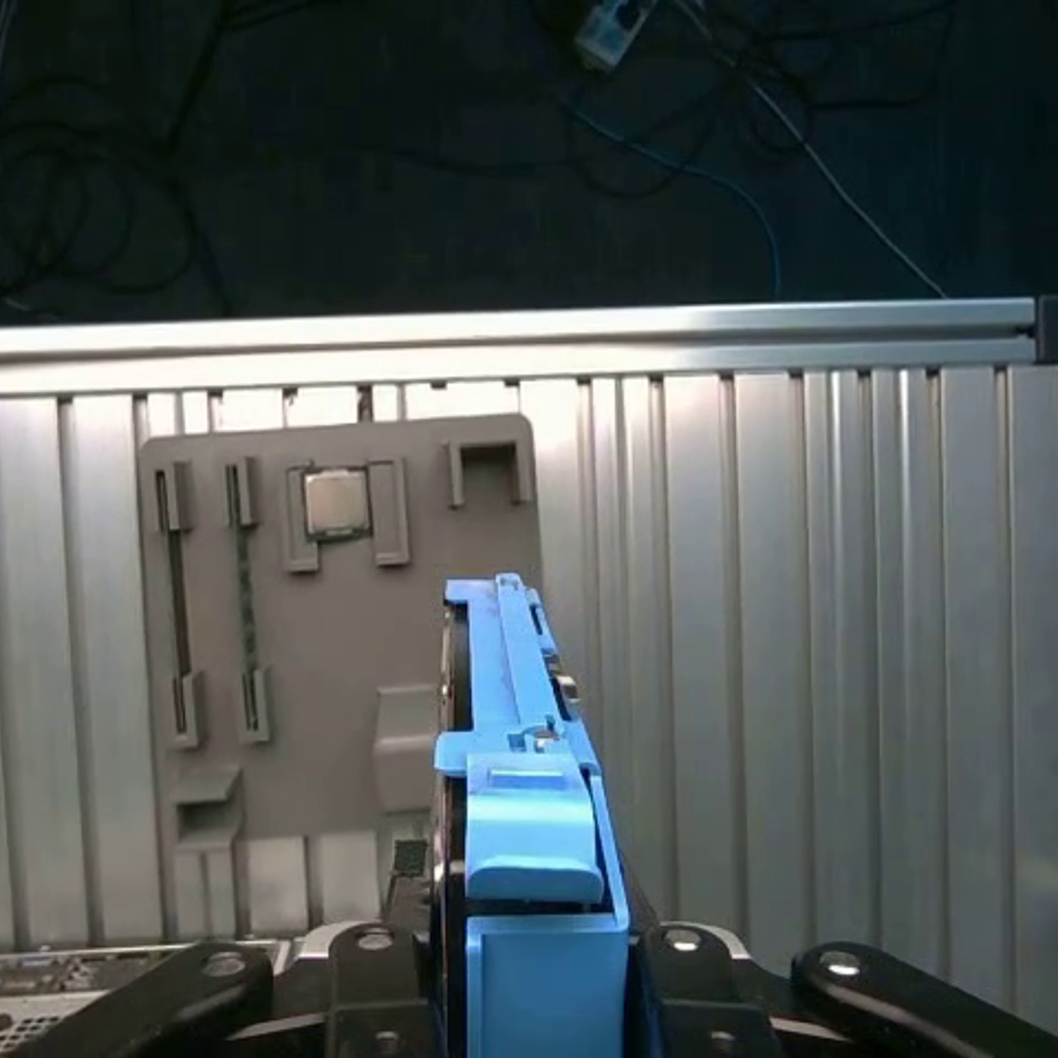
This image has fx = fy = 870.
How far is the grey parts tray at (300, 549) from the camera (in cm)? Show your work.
Real span ~ 21.6 cm
Opposite edges: (332, 428), (360, 828)
Span in pixels = sqrt((360 - 332)**2 + (828 - 428)**2) = 401 px
Depth = focal length * real span / span in pixels = 870 * 21.6 / 401 = 46.9 cm
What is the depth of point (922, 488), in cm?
49.0
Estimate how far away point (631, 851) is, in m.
0.487
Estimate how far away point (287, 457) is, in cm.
45.9
